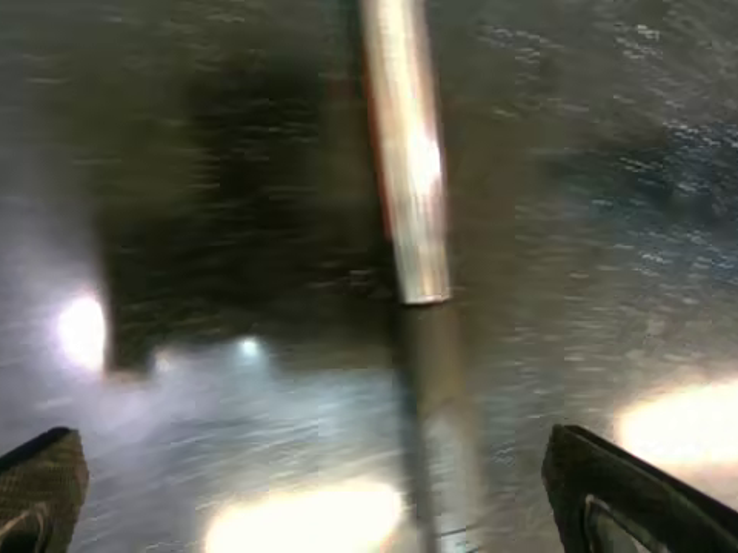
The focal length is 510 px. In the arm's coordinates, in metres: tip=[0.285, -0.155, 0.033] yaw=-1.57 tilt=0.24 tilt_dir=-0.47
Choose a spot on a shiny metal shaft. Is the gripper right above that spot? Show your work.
Shiny metal shaft: at (395, 33)
Spot straight below the gripper: (302, 349)
Offset right in the image ≈ 0.025 m
Offset up in the image ≈ 0.084 m
Image right, in the arm's axes = (cos(yaw), sin(yaw)) = (cos(-1.57), sin(-1.57)) = (0.001, -1.000)
Image up, in the arm's axes = (-sin(yaw), cos(yaw)) = (1.000, 0.001)
Move = offset right * image right + offset up * image up = 0.025 * (0.001, -1.000) + 0.084 * (1.000, 0.001) = (0.084, -0.025) m
Target = tip + move = (0.285, -0.155) + (0.084, -0.025) = (0.369, -0.180) m
Length of the move = sqrt(0.084^2 + (-0.025)^2) = 0.088 m
Lined up (within 0.02 m)? 0.088 >= 0.02, so no
